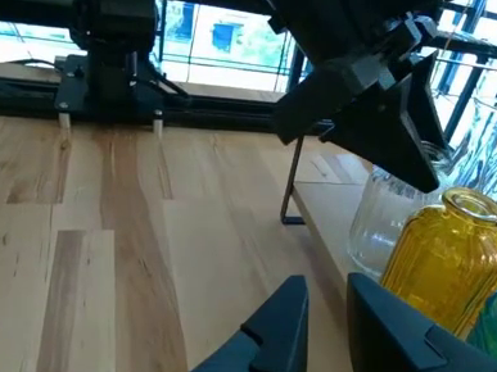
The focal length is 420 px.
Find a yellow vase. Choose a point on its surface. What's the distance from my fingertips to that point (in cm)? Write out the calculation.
Where the fingertips would meet: at (327, 292), depth: about 10.9 cm
Yellow vase: at (447, 263), depth: about 23.2 cm
Forward = object depth - fingertip depth = 23.2 - 10.9 = 12.3 cm
Right of the fingertips: about 7.9 cm
Down from the fingertips: about 0.5 cm
Distance = sqrt(forward^2 + right^2 + down^2) = sqrt(12.3^2 + 7.9^2 + 0.5^2) = 14.6 cm
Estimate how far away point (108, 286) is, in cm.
31.2
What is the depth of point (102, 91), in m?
0.509
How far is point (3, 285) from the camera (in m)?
0.290
